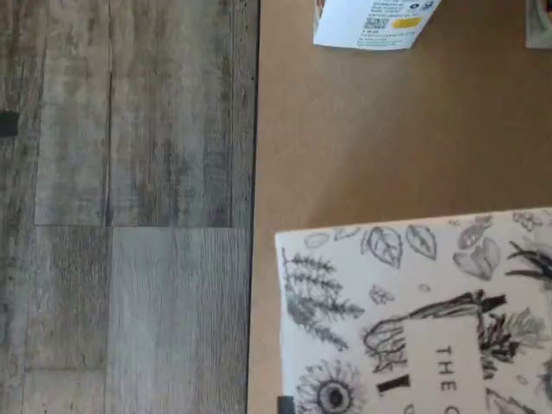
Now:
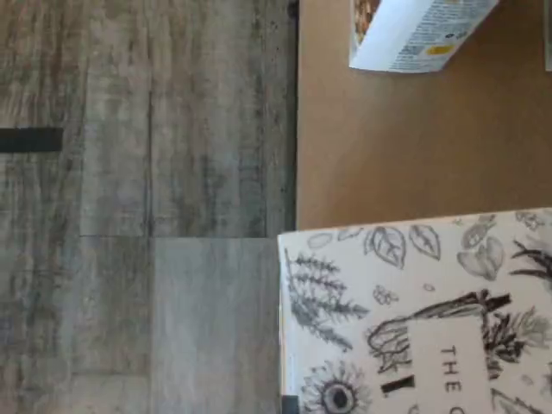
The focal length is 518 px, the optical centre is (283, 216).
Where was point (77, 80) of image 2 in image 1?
[34, 61]
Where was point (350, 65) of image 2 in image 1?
[315, 41]
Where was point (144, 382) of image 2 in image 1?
[100, 378]
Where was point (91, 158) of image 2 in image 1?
[48, 142]
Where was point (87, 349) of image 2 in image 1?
[41, 343]
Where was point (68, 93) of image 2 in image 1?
[25, 75]
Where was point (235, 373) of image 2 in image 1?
[197, 370]
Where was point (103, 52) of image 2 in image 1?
[62, 31]
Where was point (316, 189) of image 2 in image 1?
[276, 174]
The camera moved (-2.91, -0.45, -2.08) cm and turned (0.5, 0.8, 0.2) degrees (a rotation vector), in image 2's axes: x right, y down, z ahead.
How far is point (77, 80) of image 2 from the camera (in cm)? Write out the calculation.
Match in image 1: (34, 61)
Lens distortion: small
Without the rotation = (34, 61) rotated by (-0.5, -0.8, -0.2) degrees = (25, 66)
Disparity in x = 25 − 77 = -52 px
Pixels from centre = 25 − 283 = -258 px
Depth = (focal length × move right − pixels from centre × move ahead) ÷ disparity = (518 × (-2.91) − (-258) × (-2.08)) ÷ (-52) = (-1507.38 − 536.64) ÷ (-52) = -2044.02 ÷ (-52) = 39.3 cm
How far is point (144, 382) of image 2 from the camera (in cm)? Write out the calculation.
Match in image 1: (100, 378)
Lens distortion: small
Without the rotation = (100, 378) rotated by (-0.5, -0.8, -0.2) degrees = (92, 384)
Disparity in x = 92 − 144 = -52 px
Pixels from centre = 92 − 283 = -191 px
Depth = (focal length × move right − pixels from centre × move ahead) ÷ disparity = (518 × (-2.91) − (-191) × (-2.08)) ÷ (-52) = (-1507.38 − 397.28) ÷ (-52) = -1904.66 ÷ (-52) = 36.6 cm
